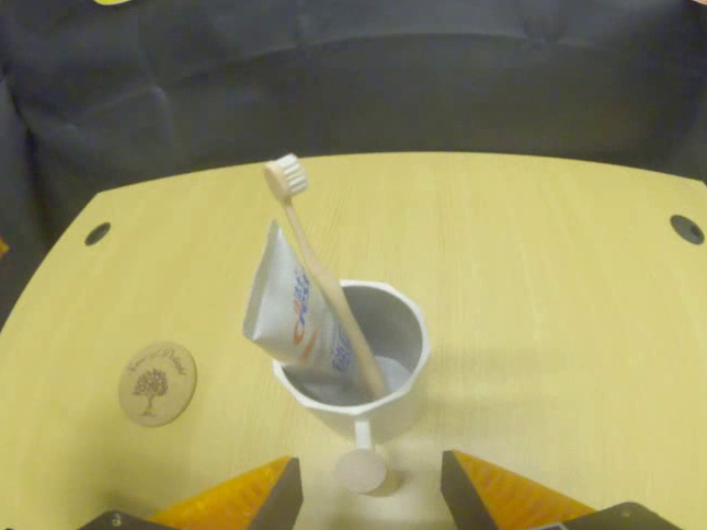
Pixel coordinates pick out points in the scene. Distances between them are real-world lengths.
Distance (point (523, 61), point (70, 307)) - 741 mm
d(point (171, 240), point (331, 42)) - 400 mm
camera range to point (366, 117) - 522 mm
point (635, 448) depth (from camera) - 167 mm
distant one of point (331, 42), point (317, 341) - point (331, 42)
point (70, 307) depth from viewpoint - 376 mm
